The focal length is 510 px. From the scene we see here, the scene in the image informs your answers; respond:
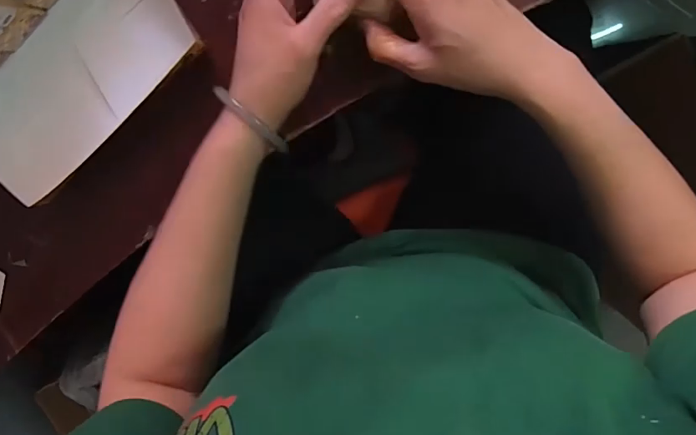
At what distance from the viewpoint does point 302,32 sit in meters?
0.301

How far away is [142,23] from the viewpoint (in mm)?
392

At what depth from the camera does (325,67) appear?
426 mm

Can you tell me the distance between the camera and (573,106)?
0.951 ft

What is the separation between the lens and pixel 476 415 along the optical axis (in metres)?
0.209

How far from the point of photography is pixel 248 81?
318 mm

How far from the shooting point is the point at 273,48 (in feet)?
1.011

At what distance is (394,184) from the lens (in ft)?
1.889
